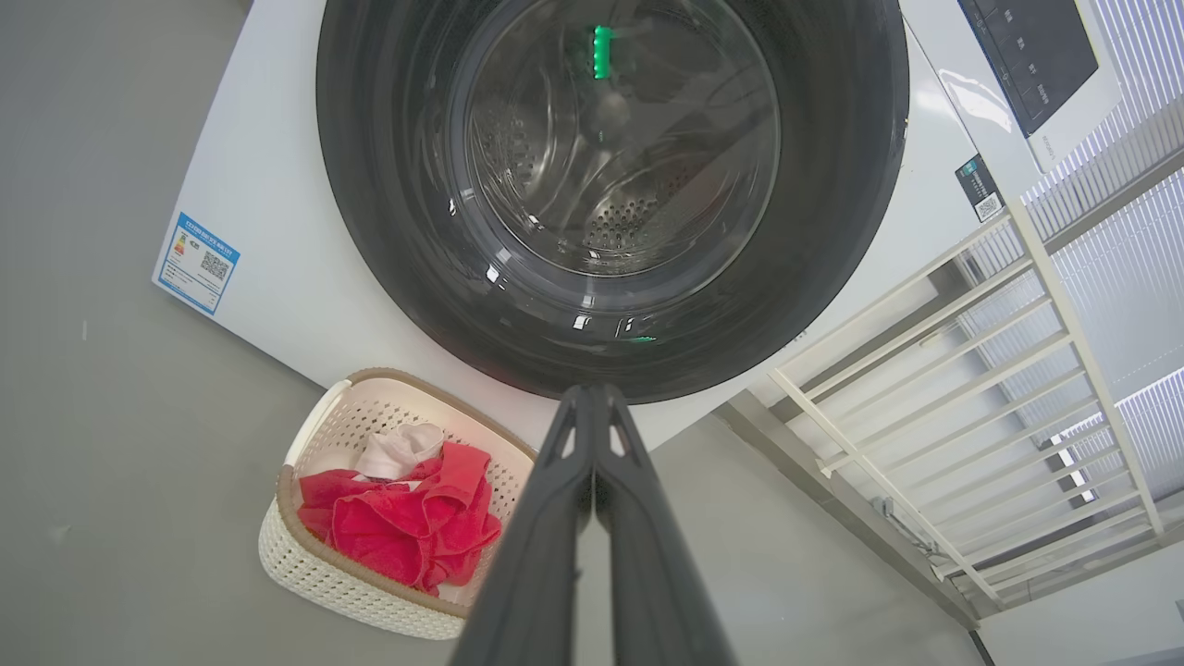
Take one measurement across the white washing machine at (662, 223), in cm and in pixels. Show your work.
Actual span: about 83.3 cm
Endpoints: (168, 223), (979, 223)
Span in the image = 979 - 168 = 811 px
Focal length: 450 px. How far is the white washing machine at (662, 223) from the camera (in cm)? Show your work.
Distance from the camera = focal length * actual span / span in the image = 450 * 83.3 / 811 = 46.2 cm
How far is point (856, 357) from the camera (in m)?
1.712
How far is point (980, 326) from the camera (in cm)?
153.9
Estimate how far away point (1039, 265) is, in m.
1.328
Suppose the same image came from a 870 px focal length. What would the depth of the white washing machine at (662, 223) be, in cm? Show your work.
Distance from the camera = focal length * actual span / span in the image = 870 * 83.3 / 811 = 89.4 cm
